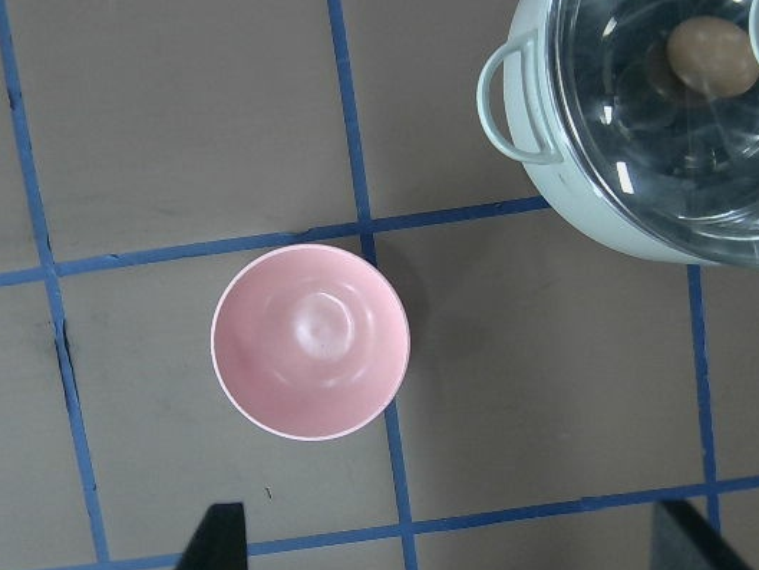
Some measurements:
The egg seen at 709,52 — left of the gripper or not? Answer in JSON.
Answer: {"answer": false}
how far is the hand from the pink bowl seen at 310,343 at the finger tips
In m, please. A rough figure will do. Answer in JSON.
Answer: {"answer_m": 0.34}
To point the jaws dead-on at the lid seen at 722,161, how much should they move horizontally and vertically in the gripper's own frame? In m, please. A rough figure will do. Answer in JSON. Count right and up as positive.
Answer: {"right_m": 0.20, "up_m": 0.10}
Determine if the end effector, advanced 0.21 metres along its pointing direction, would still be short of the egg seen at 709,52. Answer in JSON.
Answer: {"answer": true}
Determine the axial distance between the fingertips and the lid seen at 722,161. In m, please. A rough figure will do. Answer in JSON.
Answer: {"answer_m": 0.28}
